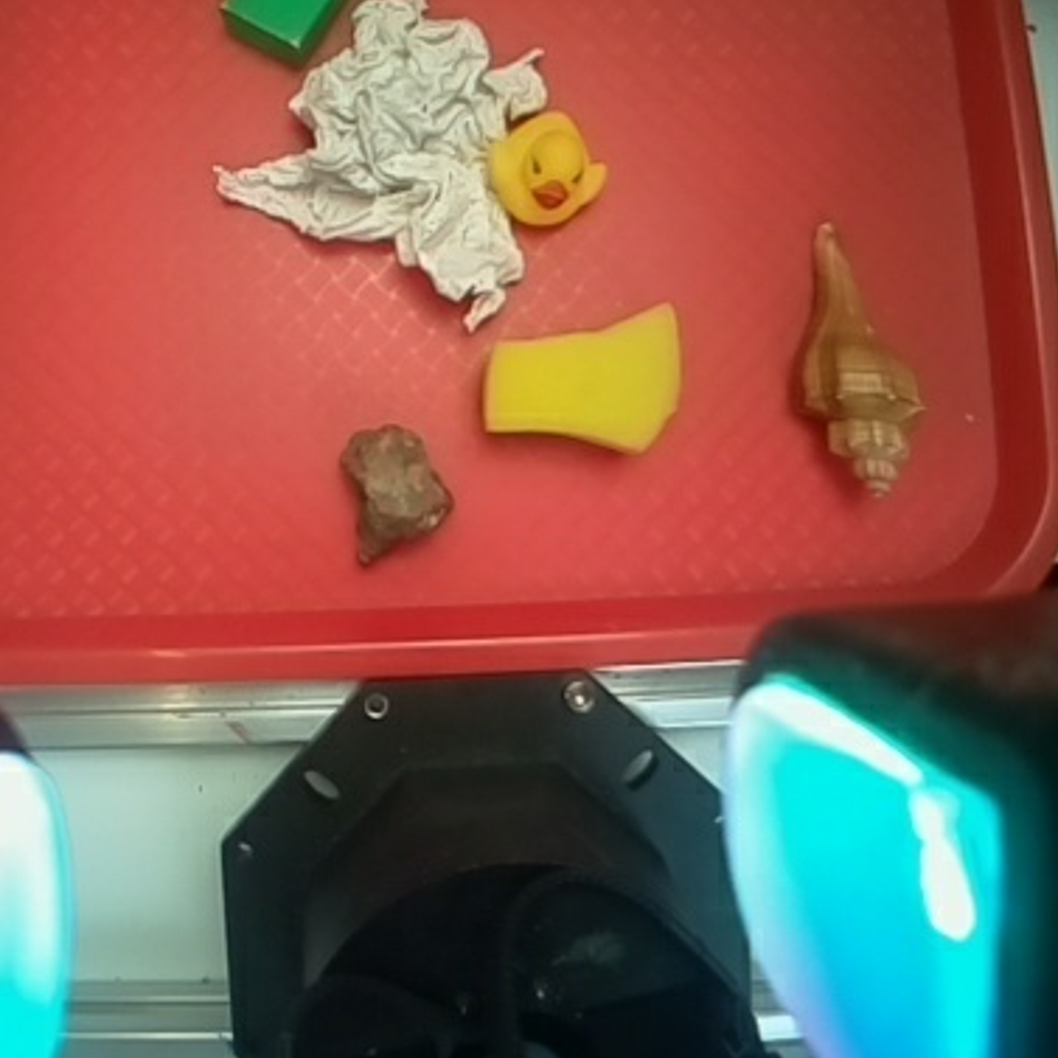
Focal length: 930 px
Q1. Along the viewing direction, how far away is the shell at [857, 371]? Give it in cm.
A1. 28.1 cm.

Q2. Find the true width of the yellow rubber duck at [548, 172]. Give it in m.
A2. 0.033 m.

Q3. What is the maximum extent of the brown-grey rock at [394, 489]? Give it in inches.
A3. 1.5 in.

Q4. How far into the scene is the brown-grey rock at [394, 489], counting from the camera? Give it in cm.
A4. 28.3 cm.

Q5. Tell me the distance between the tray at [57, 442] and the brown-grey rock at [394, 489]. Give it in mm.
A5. 112 mm.

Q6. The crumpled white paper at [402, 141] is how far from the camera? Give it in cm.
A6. 29.8 cm.

